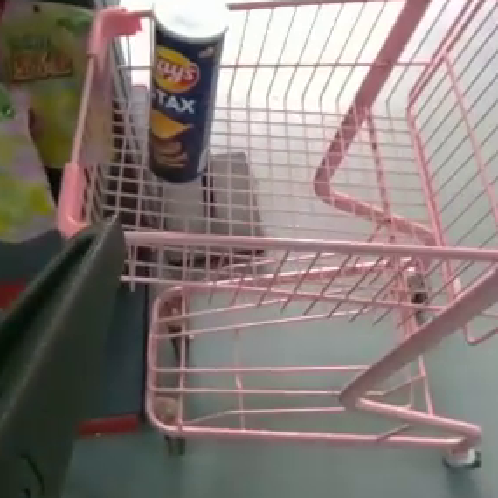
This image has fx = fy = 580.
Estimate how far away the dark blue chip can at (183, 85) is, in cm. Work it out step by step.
True span ≈ 6.0 cm
Edges: (152, 81), (215, 90)
Span in the image = √((215 - 152)² + (90 - 81)²) = 64 px
Depth = focal length · true span / span in the image = 580 · 6.0 / 64 = 54.4 cm
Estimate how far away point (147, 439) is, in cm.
112.0
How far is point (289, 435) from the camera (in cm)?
102.7
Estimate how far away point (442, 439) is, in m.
1.071
